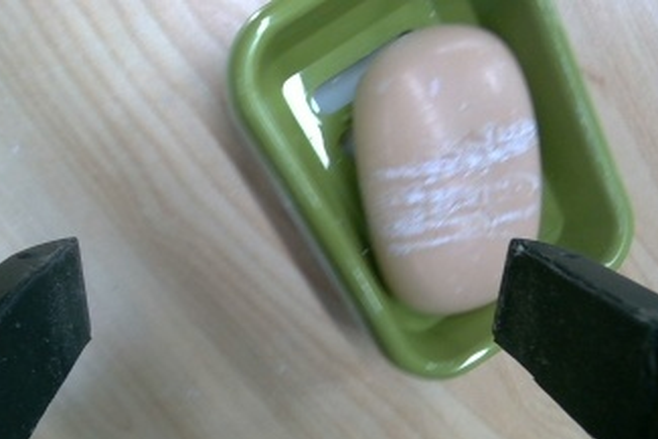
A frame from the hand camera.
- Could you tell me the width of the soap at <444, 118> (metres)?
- 0.055 metres
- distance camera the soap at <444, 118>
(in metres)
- 0.127 metres
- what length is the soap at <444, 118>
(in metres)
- 0.090 metres
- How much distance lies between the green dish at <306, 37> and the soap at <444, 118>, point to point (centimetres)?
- 4.8 centimetres
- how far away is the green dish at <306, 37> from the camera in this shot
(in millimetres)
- 135 millimetres
